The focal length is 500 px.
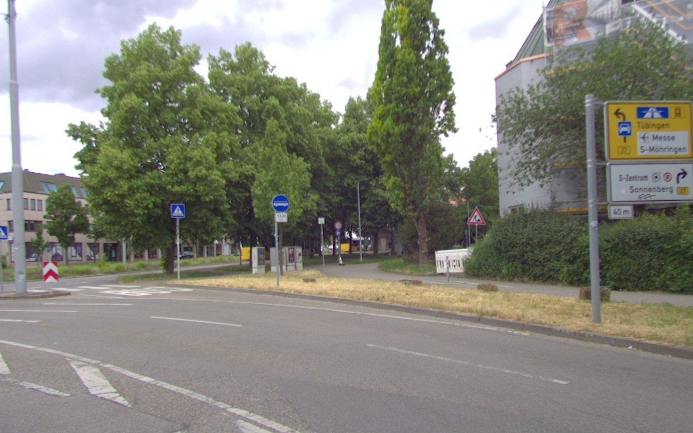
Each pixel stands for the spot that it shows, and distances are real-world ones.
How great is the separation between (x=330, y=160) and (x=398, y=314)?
108ft

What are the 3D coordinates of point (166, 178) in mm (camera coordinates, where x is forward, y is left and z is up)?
(26632, 9526, 1948)

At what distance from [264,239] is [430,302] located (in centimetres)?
2587

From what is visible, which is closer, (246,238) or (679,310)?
(679,310)

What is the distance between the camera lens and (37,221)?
78982mm

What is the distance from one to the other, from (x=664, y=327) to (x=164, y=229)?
29430 mm

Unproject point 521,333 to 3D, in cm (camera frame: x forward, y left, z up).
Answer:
(824, -294, -191)

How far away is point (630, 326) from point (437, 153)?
18.4 meters

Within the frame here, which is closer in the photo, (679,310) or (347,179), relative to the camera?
(679,310)

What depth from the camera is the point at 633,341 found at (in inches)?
281

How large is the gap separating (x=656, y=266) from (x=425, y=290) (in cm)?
659

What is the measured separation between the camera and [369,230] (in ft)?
133

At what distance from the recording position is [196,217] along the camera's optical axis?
89.4ft

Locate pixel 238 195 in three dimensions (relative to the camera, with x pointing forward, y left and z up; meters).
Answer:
(29.89, 6.42, 1.23)

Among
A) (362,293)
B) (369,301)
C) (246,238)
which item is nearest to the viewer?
(369,301)

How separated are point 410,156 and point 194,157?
1126cm

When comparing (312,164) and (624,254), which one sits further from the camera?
(312,164)

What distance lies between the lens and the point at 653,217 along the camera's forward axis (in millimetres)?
14474

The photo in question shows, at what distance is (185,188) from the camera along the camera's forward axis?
26376 mm

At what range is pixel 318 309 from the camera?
1180 centimetres

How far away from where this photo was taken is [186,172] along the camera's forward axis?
27013 mm

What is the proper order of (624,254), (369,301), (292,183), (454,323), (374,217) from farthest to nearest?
(374,217)
(292,183)
(624,254)
(369,301)
(454,323)

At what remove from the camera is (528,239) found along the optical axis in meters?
17.4
